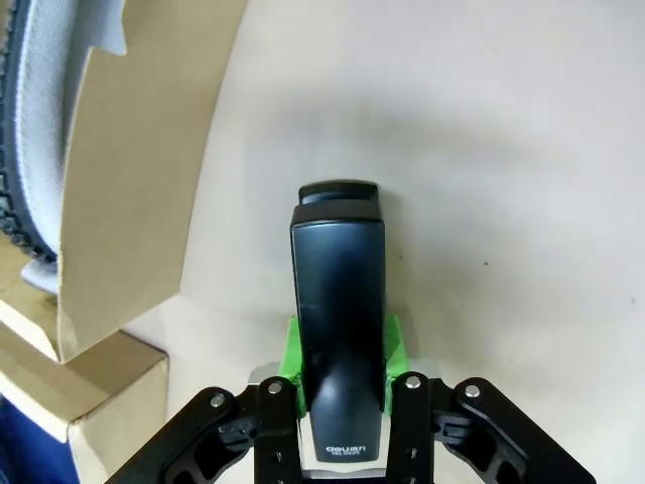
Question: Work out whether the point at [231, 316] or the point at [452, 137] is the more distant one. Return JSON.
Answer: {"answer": "point at [231, 316]"}

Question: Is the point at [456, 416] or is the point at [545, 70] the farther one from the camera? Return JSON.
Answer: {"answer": "point at [545, 70]"}

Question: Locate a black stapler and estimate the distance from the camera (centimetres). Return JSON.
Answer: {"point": [339, 293], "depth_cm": 10.9}

